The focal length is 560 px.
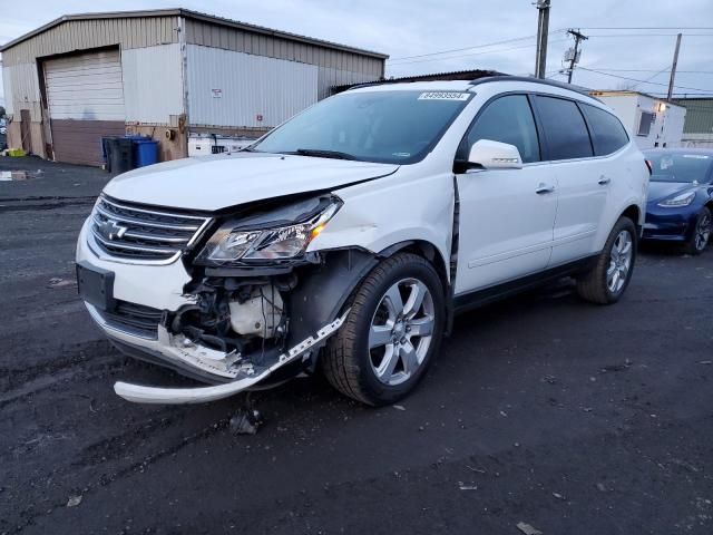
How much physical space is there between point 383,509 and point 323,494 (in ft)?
0.91

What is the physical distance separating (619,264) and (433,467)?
144 inches

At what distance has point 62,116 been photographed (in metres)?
21.8

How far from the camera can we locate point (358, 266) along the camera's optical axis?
9.21 feet

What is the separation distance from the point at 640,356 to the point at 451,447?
83.2 inches

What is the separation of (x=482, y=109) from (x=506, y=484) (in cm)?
229

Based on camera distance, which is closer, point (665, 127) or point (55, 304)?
point (55, 304)

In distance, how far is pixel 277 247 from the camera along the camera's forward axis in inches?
101

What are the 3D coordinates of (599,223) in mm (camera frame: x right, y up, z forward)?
(2119, 383, 4906)

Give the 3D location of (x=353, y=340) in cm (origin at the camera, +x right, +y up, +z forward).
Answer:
(-1, -37, 284)

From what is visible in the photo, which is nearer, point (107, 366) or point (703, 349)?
point (107, 366)

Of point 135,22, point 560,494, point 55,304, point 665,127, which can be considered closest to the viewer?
point 560,494

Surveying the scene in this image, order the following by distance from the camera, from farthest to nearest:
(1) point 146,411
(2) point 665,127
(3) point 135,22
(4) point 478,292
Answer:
1. (2) point 665,127
2. (3) point 135,22
3. (4) point 478,292
4. (1) point 146,411

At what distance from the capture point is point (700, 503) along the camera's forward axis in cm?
250

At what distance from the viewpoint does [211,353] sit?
2584 mm

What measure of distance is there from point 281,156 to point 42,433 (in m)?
2.02

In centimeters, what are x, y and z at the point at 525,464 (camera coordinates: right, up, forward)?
(83, -96, 276)

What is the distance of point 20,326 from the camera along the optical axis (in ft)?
13.9

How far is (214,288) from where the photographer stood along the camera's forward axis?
2543mm

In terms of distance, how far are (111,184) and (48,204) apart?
8.96 metres

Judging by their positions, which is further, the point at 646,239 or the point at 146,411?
the point at 646,239

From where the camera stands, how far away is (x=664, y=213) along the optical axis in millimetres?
7953

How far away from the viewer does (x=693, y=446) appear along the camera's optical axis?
2.97 m
